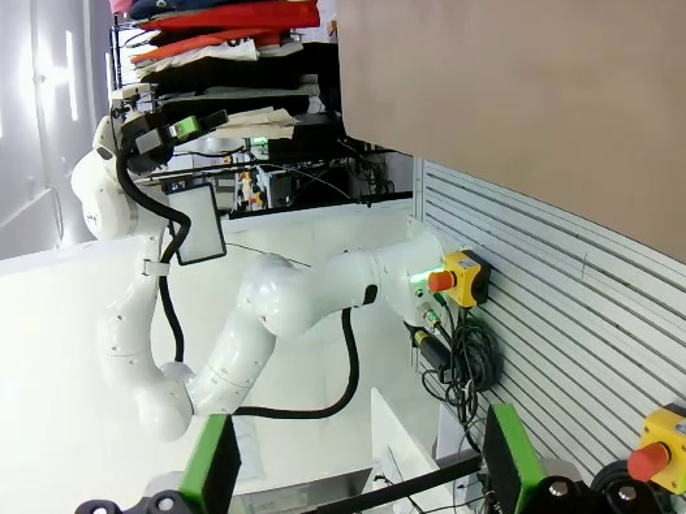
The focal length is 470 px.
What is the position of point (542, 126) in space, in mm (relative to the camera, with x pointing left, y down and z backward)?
(-203, -136, -443)

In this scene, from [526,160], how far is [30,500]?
186.6cm

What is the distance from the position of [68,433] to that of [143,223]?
929mm

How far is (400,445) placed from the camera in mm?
1160

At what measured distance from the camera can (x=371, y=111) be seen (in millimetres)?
860

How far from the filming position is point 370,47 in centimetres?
80.6

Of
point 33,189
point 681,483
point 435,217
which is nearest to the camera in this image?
point 681,483

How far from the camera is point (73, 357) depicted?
4.008 feet

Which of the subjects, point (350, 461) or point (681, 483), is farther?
point (350, 461)

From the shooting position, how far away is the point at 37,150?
3.562 meters

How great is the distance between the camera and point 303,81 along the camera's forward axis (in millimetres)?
2071

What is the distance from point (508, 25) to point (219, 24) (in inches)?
67.64

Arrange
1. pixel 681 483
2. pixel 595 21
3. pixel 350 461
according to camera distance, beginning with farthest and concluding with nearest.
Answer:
pixel 350 461 > pixel 681 483 > pixel 595 21

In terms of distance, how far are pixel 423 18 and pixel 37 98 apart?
4.286 m

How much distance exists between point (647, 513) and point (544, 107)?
17.12 inches

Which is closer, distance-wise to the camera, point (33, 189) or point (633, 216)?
point (633, 216)

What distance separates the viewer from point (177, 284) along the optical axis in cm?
118.7

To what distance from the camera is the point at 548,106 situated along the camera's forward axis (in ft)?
1.402

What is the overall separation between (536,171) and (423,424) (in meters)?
1.069

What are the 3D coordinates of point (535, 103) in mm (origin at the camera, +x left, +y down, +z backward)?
(-198, -162, -445)

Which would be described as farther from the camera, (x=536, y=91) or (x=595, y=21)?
(x=536, y=91)

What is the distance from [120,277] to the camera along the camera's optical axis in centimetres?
120.3

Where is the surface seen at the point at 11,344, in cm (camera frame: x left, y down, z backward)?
(101.0, 24.8, -116.4)
